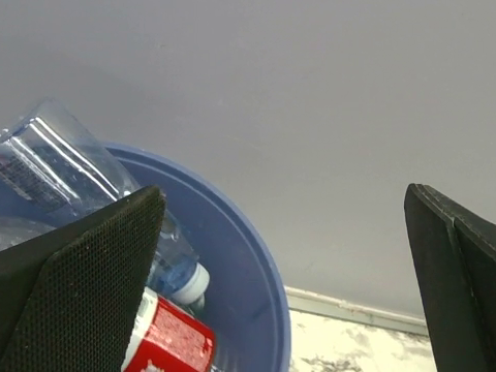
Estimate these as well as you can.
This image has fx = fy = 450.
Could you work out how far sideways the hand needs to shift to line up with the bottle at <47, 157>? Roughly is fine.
6 in to the left

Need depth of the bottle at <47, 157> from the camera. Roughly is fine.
around 11 in

